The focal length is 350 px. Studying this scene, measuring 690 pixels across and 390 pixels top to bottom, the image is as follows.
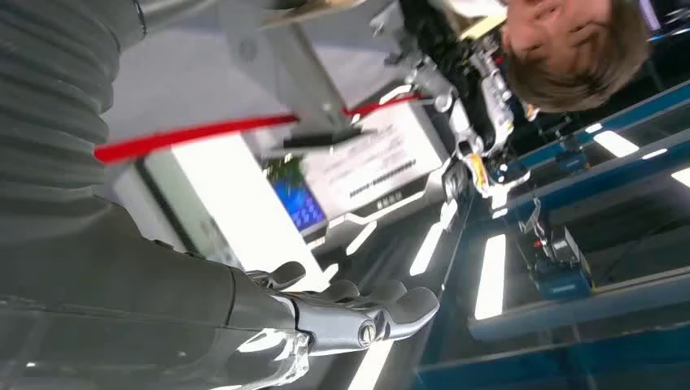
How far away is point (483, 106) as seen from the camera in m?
1.86

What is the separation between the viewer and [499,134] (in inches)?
73.59

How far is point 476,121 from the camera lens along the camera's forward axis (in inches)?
72.92
